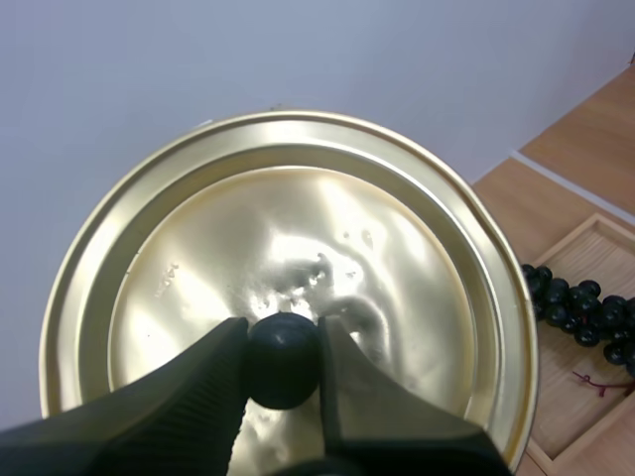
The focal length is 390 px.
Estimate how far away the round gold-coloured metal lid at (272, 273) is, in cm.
13.8
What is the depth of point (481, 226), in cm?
13.7
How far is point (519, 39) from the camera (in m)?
0.436
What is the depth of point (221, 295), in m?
0.147
